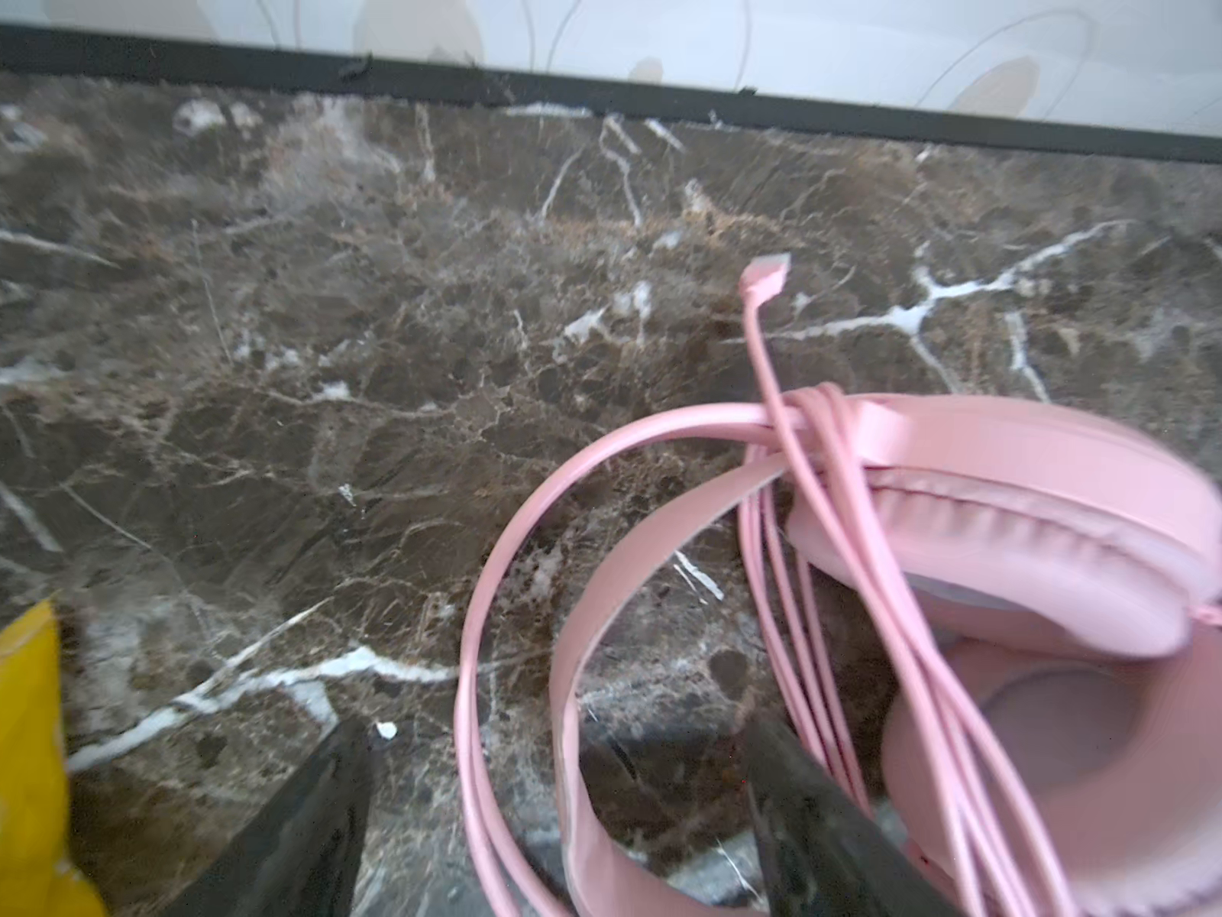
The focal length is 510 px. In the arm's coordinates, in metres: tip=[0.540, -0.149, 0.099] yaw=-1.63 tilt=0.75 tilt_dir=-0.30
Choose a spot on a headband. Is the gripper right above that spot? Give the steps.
Headband: pixel (499, 557)
Where the gripper would land: (498, 687)
Offset right in the image ≈ -0.004 m
Offset up in the image ≈ 0.038 m
Image right, in the arm's axes = (cos(yaw), sin(yaw)) = (cos(-1.63), sin(-1.63)) = (-0.059, -0.998)
Image up, in the arm's axes = (-sin(yaw), cos(yaw)) = (0.998, -0.059)
Move = offset right × image right + offset up × image up = -0.004 × (-0.059, -0.998) + 0.038 × (0.998, -0.059) = (0.038, 0.002) m
New position = tip + move = (0.540, -0.149) + (0.038, 0.002) = (0.578, -0.147) m
Length of the move = √(0.038² + 0.002²) = 0.038 m
Lined up (within 0.02 m)? 0.038 ≥ 0.02, so no
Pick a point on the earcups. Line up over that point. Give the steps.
Earcups: pixel (1005, 509)
Where the gripper would land: (498, 687)
Offset right in the image ≈ 0.116 m
Offset up in the image ≈ 0.046 m
Image right, in the arm's axes = (cos(yaw), sin(yaw)) = (cos(-1.63), sin(-1.63)) = (-0.059, -0.998)
Image up, in the arm's axes = (-sin(yaw), cos(yaw)) = (0.998, -0.059)
Move = offset right × image right + offset up × image up = 0.116 × (-0.059, -0.998) + 0.046 × (0.998, -0.059) = (0.039, -0.118) m
New position = tip + move = (0.540, -0.149) + (0.039, -0.118) = (0.579, -0.267) m
Length of the move = √(0.039² + (-0.118)²) = 0.124 m
Lined up to begin with (within 0.02 m)? 0.124 ≥ 0.02, so no
